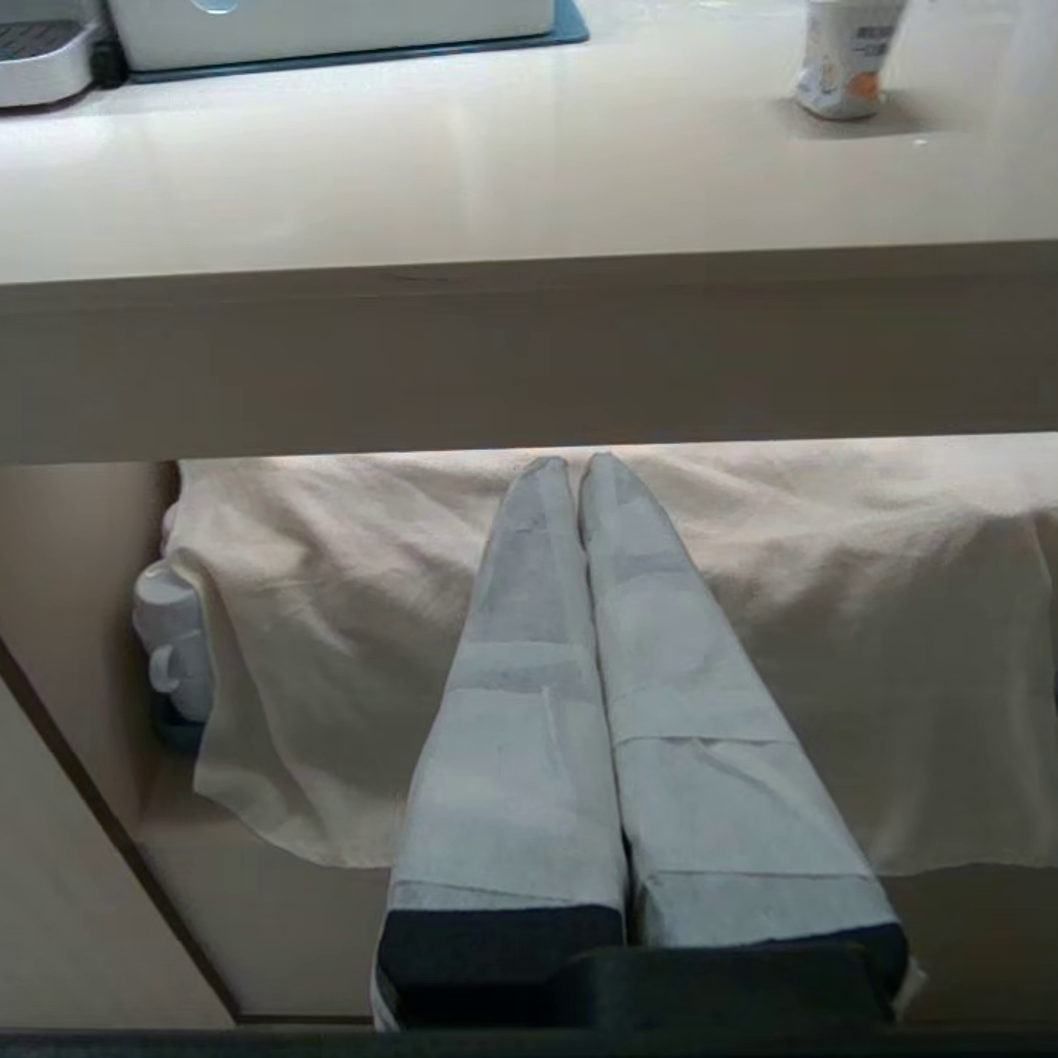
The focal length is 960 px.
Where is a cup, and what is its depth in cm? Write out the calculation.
Location: (844, 62)
Edge pixels: (803, 51), (884, 63)
Size in pixels = √((884 - 803)² + (63 - 51)²) = 82 px
True size ≈ 4.0 cm
Distance = focal length × true size / size in pixels = 960 × 4.0 / 82 = 46.8 cm
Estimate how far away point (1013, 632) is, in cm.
68.2
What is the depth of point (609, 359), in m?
0.433
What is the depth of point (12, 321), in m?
0.429
